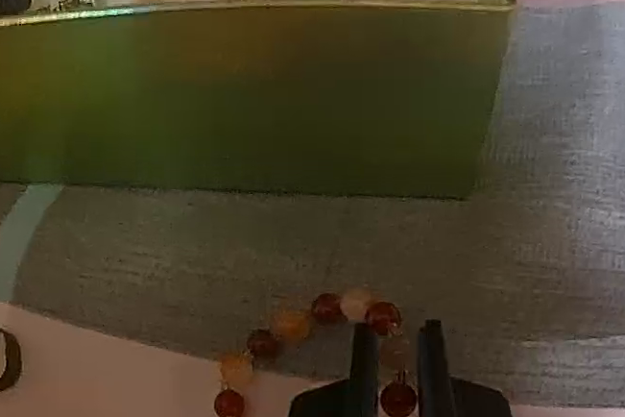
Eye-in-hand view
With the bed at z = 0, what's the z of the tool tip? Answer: The drop is 0.019 m.
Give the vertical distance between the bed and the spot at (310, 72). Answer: It's 0.052 m up.
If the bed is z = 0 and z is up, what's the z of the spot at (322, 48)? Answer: Its height is 0.060 m.
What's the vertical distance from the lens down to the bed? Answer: It's 0.148 m up.
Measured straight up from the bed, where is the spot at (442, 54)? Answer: Its height is 0.058 m.
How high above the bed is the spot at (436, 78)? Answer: Its height is 0.051 m.
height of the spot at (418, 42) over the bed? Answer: It's 0.062 m up.
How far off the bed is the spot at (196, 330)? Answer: It's 0.000 m up.
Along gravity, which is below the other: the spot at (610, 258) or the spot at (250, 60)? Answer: It's the spot at (610, 258).
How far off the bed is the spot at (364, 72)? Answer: It's 0.052 m up.
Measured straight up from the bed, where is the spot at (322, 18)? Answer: It's 0.068 m up.
